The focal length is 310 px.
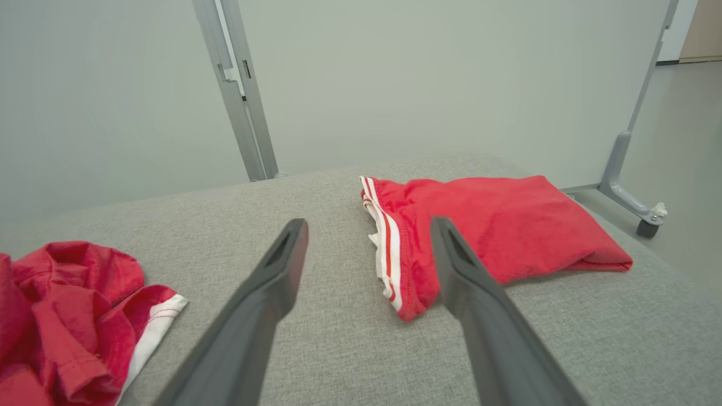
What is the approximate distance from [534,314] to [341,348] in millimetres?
140

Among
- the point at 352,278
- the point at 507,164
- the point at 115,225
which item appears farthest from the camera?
the point at 507,164

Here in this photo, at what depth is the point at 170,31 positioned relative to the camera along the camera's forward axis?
1.855ft

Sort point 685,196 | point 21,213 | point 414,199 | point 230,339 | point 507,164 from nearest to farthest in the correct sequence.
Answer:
point 230,339
point 414,199
point 507,164
point 21,213
point 685,196

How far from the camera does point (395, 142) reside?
766mm

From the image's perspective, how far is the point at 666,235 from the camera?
859 mm

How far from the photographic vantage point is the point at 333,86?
2.215ft

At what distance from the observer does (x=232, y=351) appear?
0.199 feet

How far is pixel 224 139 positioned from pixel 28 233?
0.389 m

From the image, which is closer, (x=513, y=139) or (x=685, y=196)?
(x=513, y=139)

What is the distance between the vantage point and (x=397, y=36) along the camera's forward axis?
64.4cm

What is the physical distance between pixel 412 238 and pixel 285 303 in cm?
17.9

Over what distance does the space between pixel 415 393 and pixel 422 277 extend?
7.2cm

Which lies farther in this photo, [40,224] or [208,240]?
[40,224]

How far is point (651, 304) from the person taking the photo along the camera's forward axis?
0.222 meters

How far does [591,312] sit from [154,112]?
2.567 feet

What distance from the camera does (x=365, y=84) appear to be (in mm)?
683

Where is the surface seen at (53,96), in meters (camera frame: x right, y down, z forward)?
(-0.624, -0.217, 0.579)

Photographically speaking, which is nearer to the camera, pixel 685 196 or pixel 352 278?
pixel 352 278

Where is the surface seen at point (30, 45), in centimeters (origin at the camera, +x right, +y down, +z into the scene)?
(-62.9, -30.1, 53.0)

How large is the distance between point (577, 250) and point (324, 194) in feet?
0.872

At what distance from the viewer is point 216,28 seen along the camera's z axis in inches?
22.86

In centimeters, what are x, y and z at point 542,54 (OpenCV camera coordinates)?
(42.7, -35.1, 70.7)
